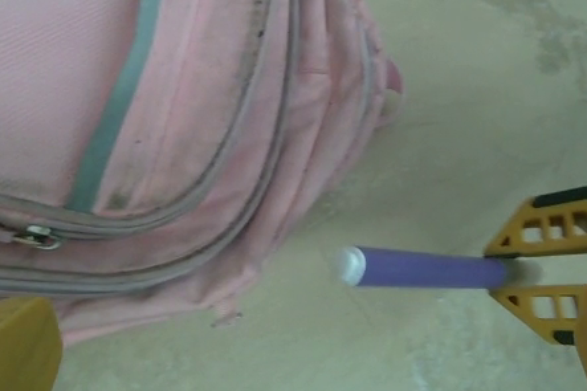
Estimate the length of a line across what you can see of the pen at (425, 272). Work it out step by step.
True span ≈ 1.3 cm
Edge pixels: (425, 286), (426, 253)
Apparent span = √((426 − 425)² + (286 − 253)²) = 33 px
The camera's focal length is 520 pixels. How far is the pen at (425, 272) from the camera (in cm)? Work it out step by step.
Depth = focal length × true span ÷ apparent span = 520 × 1.3 ÷ 33 = 20.5 cm
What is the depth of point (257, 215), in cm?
24.3
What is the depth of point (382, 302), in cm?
31.4
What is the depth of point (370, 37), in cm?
31.1
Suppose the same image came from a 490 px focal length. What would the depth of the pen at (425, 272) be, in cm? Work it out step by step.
Depth = focal length × true span ÷ apparent span = 490 × 1.3 ÷ 33 = 19.3 cm
